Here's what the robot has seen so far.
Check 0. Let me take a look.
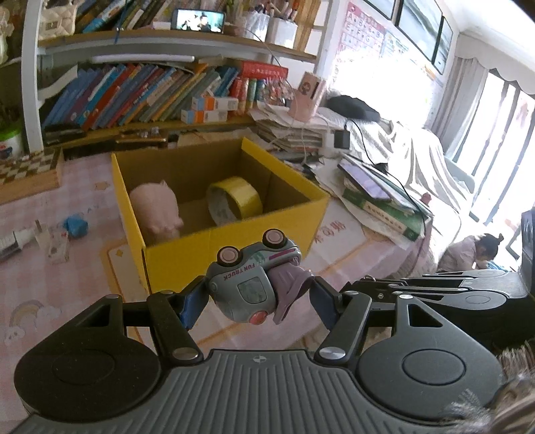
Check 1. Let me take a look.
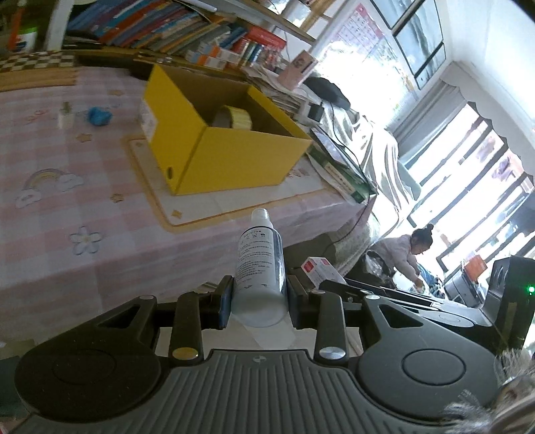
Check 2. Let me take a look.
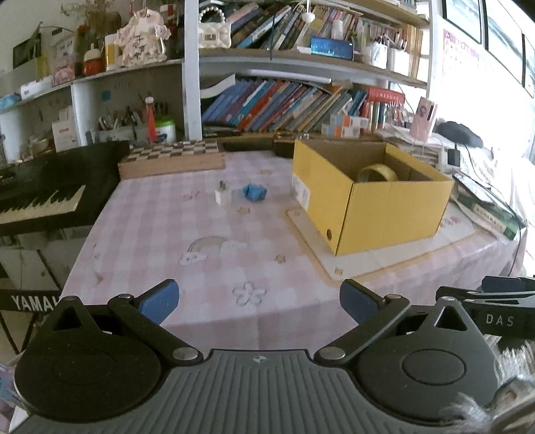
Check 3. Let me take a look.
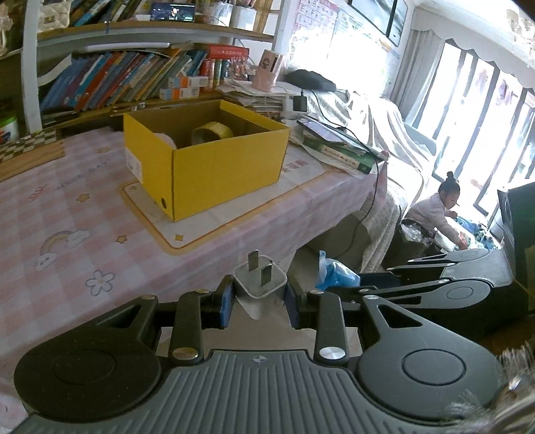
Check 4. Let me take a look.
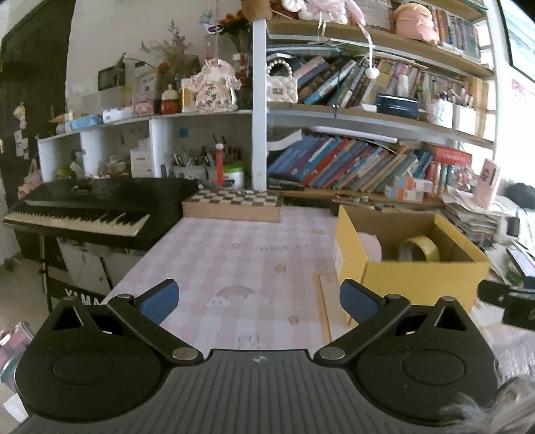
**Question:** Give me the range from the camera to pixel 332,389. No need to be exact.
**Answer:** 0.05m

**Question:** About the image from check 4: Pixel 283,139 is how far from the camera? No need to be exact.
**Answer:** 0.78m

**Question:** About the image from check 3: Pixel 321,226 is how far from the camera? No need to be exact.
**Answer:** 0.64m

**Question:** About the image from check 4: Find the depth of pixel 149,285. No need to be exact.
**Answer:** 0.42m

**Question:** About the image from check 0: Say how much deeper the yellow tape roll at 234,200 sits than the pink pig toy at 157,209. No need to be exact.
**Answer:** 0.06m

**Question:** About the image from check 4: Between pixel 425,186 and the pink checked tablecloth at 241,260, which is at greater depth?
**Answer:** pixel 425,186

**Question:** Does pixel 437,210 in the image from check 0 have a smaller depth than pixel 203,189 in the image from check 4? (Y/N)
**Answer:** N

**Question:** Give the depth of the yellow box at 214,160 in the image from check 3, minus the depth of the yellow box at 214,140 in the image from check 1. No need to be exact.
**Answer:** 0.05m

